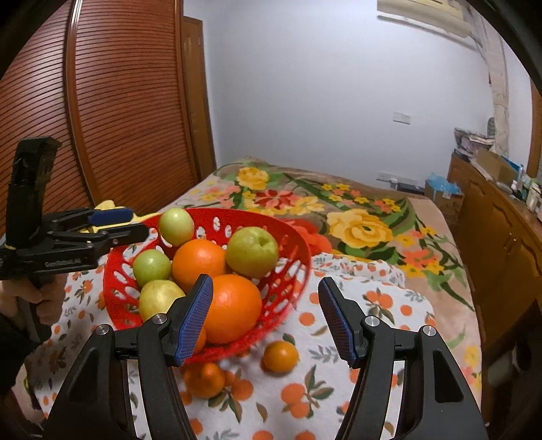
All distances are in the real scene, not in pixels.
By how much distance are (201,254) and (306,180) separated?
106.9 cm

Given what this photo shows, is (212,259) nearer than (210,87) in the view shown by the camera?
Yes

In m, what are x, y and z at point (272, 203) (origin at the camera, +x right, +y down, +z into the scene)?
(0.037, -0.106, 1.055)

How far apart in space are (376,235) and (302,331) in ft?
2.322

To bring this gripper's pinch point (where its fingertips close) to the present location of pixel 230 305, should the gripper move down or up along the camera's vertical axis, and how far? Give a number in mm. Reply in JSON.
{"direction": "down", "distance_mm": 43}

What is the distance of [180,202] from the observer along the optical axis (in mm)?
1000

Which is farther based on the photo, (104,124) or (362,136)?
(362,136)

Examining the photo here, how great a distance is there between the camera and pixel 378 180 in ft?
5.965

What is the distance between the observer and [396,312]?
230mm

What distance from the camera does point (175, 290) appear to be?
7.93 inches

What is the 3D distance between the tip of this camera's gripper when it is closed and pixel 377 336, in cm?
7.8

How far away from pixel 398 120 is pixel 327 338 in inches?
76.79

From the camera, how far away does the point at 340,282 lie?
290mm

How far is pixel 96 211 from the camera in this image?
186 mm

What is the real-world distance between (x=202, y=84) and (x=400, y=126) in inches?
78.37

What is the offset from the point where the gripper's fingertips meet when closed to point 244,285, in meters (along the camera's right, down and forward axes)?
(-0.024, 0.029, 0.087)

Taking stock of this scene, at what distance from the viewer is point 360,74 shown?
52.00 inches

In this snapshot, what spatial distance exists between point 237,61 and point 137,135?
4.879 ft

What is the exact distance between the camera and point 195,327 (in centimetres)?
8.4

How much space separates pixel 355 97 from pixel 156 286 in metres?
1.973

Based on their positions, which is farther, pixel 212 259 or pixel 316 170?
pixel 316 170

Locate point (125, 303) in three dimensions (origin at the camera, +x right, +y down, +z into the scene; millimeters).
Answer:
(-165, 93, 193)

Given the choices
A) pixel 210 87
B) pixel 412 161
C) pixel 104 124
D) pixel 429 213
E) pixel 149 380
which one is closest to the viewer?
pixel 149 380

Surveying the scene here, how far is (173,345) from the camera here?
0.063m

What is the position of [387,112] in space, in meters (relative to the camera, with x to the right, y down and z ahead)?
(1.076, -0.991, 1.424)

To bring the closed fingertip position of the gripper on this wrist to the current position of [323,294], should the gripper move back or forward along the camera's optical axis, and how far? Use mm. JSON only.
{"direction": "back", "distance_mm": 21}

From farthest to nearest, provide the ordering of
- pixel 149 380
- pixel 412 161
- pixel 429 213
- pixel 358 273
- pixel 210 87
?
pixel 210 87 → pixel 412 161 → pixel 429 213 → pixel 358 273 → pixel 149 380
